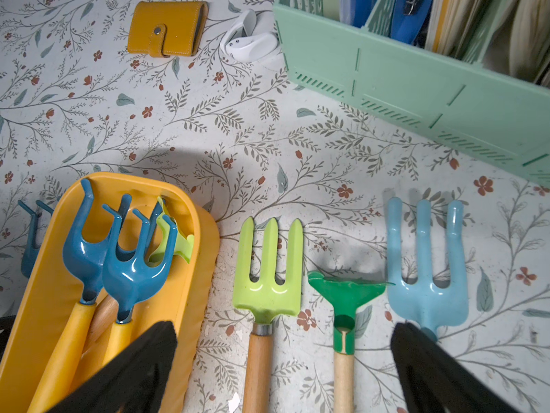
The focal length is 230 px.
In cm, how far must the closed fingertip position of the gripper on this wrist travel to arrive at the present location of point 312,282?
13.8

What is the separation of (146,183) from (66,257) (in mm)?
118

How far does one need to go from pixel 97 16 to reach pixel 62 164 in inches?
9.42

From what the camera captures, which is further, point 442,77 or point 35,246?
point 35,246

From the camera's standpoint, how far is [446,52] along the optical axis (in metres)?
0.224

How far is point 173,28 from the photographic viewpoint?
0.323 meters

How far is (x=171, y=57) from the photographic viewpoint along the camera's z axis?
13.28 inches

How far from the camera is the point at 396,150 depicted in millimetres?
240

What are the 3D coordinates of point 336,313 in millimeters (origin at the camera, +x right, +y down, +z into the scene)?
(60, 96, 222)

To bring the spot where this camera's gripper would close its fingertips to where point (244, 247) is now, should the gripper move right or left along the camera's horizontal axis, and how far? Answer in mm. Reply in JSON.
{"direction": "left", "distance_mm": 38}

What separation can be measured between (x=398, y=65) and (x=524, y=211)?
0.569 feet

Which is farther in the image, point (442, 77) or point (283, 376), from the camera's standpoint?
point (283, 376)

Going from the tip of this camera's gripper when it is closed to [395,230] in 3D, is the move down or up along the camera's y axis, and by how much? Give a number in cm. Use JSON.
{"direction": "up", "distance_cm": 2.8}

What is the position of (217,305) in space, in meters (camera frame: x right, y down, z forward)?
(-0.062, 0.099, 0.256)

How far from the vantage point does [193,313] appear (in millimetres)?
218

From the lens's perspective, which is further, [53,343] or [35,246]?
[35,246]

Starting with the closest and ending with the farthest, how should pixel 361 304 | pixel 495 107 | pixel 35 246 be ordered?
pixel 495 107
pixel 361 304
pixel 35 246

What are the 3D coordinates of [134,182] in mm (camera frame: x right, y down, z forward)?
(-134, -21, 227)

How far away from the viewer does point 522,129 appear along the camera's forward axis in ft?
0.545

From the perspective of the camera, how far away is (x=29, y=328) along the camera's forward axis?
24.0 centimetres

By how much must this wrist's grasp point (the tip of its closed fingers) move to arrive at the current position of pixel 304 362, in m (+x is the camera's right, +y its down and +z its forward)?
(0.024, 0.092, 0.130)

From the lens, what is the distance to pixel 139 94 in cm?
33.8

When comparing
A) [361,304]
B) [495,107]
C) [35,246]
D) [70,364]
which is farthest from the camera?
[35,246]

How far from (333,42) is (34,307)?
37.0 cm

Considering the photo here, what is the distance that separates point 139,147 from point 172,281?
0.174m

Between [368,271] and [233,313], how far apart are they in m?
0.146

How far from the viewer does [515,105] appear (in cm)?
15.3
